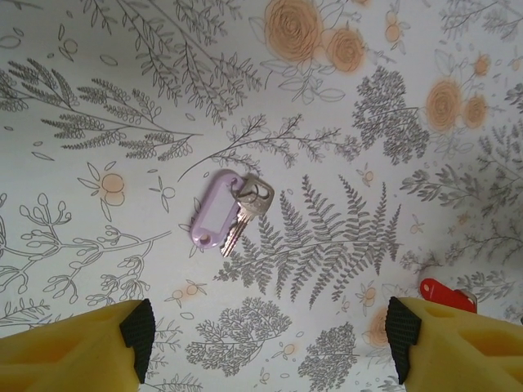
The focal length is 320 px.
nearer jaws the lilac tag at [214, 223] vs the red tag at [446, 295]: The lilac tag
